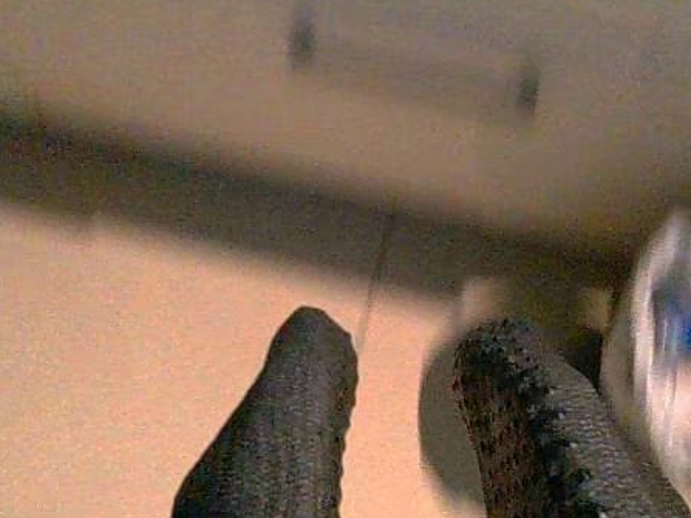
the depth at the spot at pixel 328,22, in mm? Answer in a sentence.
Seen from the camera, the spot at pixel 328,22 lies at a depth of 464 millimetres.
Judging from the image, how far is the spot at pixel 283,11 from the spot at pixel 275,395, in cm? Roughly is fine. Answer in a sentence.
The spot at pixel 283,11 and the spot at pixel 275,395 sit about 45 centimetres from each other.
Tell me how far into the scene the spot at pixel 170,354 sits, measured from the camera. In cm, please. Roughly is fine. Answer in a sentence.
The z-distance from the camera to the spot at pixel 170,354 is 72 centimetres.
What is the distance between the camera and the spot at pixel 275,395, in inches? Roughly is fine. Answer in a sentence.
The spot at pixel 275,395 has a depth from the camera of 3 inches.
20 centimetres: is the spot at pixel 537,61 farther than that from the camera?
Yes
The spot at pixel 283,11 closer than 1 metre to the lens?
Yes
